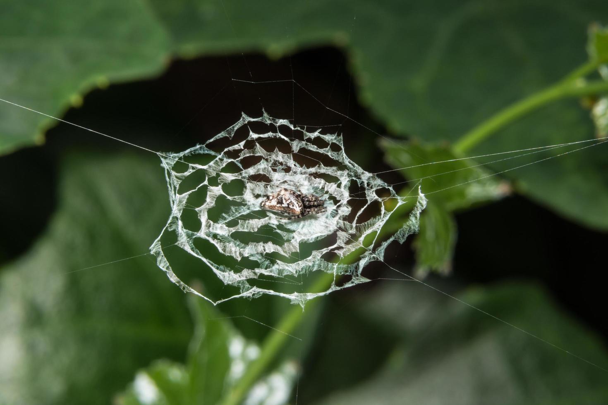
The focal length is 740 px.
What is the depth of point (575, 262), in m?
0.095
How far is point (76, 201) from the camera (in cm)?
8.6
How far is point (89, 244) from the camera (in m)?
0.084
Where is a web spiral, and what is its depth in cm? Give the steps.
Location: (264, 234)
Edges: (172, 207), (417, 219)
Span in pixels = sqrt((417 - 172)^2 + (219 - 207)^2) = 245 px
Real span: about 2.7 cm
Distance from the camera = focal length * real span / span in pixels = 740 * 2.7 / 245 = 8.2 cm
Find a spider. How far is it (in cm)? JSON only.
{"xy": [293, 203], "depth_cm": 7.6}
